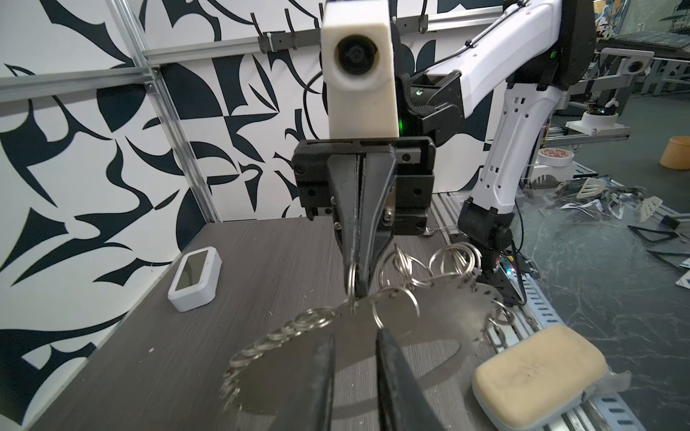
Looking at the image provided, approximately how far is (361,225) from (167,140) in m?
0.805

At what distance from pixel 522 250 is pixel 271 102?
0.723 meters

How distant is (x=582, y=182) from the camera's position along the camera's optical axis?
0.709 m

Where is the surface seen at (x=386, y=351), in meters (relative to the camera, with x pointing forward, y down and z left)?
(0.078, 0.044, -0.011)

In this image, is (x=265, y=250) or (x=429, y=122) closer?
(x=429, y=122)

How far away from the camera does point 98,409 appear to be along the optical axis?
367mm

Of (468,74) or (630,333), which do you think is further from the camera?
(630,333)

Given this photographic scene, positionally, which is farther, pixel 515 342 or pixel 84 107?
pixel 84 107

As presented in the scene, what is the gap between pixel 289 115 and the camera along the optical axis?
68.6cm

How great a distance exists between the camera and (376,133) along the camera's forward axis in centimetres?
17.0

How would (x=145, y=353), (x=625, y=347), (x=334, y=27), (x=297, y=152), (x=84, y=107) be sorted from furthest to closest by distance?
(x=84, y=107) > (x=145, y=353) > (x=625, y=347) > (x=297, y=152) > (x=334, y=27)

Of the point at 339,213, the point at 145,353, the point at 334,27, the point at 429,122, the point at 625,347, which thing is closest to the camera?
the point at 334,27

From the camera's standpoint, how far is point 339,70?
0.393 feet

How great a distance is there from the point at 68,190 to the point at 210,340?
38.3 centimetres

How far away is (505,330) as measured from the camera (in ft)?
1.325

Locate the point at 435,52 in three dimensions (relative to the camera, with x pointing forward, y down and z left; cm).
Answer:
(60.6, -36.1, -20.5)

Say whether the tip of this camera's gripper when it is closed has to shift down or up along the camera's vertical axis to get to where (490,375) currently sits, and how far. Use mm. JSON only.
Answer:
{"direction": "down", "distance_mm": 155}

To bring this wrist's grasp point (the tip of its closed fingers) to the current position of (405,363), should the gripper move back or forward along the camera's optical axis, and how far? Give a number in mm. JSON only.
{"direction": "back", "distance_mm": 20}

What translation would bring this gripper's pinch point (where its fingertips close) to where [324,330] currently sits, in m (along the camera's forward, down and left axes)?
(0.029, 0.009, 0.014)

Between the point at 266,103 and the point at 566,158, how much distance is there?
2.946ft

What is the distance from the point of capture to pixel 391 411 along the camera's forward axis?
6.2 cm

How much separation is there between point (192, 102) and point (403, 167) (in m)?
0.742

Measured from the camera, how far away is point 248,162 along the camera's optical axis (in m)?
0.754

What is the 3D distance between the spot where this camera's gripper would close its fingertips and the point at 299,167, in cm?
11.3

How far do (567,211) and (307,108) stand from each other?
2.488 feet

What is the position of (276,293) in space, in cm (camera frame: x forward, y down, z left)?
(52.0, 17.7, 16.8)

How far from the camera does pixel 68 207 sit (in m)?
0.458
